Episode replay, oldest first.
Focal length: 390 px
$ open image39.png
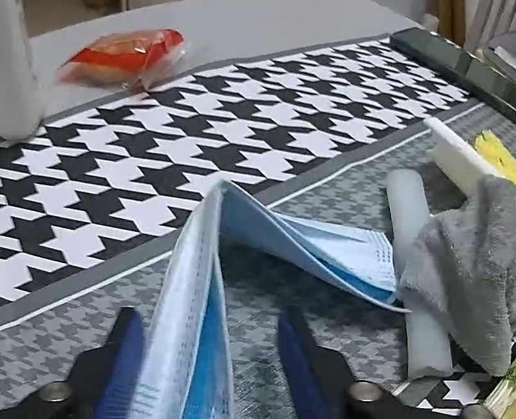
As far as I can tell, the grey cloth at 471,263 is 134 mm from the camera.
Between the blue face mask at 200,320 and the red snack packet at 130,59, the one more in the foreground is the blue face mask.
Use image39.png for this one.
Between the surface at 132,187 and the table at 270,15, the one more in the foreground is the surface at 132,187.
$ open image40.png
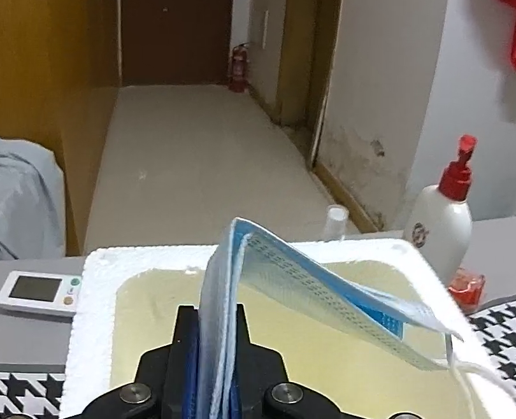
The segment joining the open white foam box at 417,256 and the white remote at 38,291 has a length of 330 mm.
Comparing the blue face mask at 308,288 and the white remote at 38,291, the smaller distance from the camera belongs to the blue face mask.
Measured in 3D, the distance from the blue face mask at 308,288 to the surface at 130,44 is 3733 mm.
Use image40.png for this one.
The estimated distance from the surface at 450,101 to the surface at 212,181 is 1305 mm.
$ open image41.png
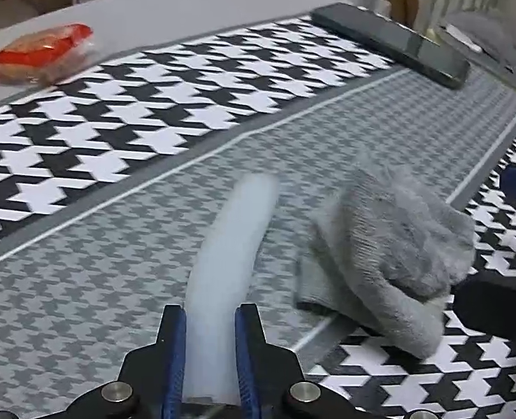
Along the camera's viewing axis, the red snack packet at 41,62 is 227 mm out.
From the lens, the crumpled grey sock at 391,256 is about 128 mm away.
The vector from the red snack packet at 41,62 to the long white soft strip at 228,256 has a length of 199 mm.
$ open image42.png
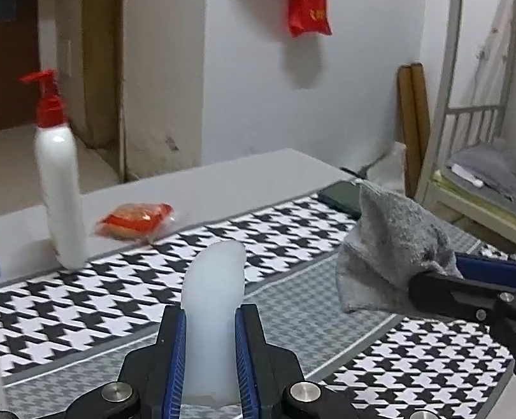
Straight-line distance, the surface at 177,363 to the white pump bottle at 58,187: 289 mm.
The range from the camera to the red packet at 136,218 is 433 mm.
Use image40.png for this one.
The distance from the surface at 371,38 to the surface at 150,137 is 1585 mm.
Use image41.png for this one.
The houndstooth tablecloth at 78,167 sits 187 mm from the camera.
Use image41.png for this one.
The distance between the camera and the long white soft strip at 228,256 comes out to 146 mm.
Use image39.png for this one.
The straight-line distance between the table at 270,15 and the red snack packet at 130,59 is 198 mm.
